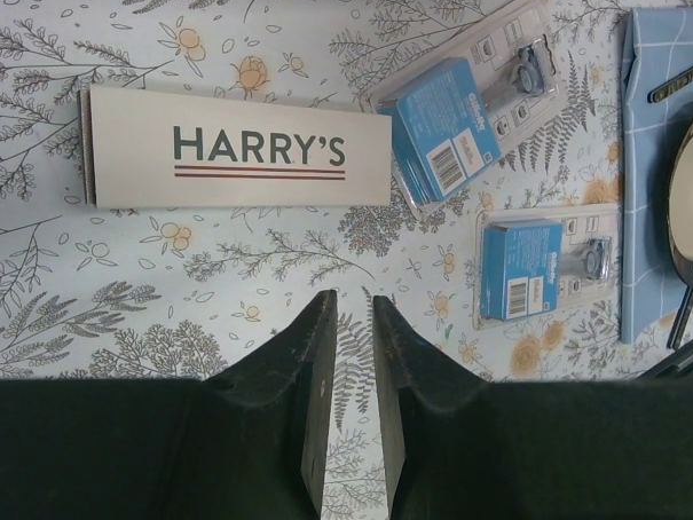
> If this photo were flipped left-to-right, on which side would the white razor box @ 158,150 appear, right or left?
right
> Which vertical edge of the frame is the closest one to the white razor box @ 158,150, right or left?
left
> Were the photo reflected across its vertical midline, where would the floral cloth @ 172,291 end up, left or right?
right
